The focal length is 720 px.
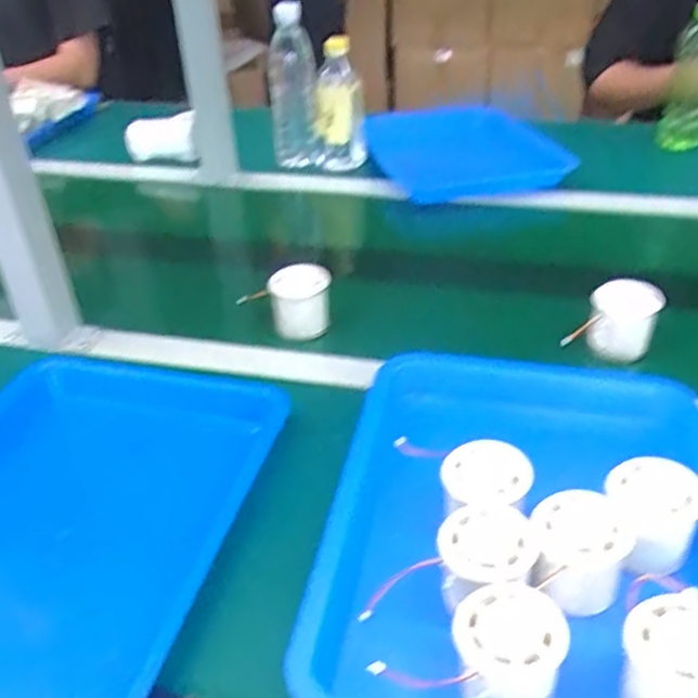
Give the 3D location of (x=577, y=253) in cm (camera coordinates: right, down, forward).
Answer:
(33.3, -14.0, 104.4)

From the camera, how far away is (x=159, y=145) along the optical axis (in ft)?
3.965

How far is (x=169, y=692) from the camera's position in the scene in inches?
16.62

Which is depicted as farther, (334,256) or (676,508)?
(334,256)

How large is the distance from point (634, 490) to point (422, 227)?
0.655 metres

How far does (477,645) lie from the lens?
0.383 meters

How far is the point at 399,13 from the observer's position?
93.74 inches

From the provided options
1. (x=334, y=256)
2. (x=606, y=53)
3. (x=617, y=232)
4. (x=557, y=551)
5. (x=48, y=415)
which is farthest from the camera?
(x=606, y=53)

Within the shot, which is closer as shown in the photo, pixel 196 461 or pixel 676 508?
pixel 676 508

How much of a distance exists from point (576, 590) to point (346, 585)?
0.143 metres

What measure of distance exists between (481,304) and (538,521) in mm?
714

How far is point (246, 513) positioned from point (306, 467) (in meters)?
0.054

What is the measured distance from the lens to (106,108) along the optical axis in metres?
1.341

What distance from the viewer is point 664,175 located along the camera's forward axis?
1.164 meters

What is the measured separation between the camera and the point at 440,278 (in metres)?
1.115

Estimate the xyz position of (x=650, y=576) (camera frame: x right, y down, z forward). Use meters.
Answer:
(0.192, 0.144, 0.455)

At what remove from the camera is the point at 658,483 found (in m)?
0.464

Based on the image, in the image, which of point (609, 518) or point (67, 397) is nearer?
point (609, 518)

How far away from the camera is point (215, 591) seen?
0.463 metres

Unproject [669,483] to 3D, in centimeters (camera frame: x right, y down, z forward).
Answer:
(20.7, 8.7, 46.3)

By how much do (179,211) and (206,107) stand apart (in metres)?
0.188

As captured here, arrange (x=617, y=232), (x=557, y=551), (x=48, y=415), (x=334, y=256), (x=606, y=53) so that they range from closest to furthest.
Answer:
1. (x=557, y=551)
2. (x=48, y=415)
3. (x=617, y=232)
4. (x=334, y=256)
5. (x=606, y=53)

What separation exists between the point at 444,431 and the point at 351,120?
0.613m
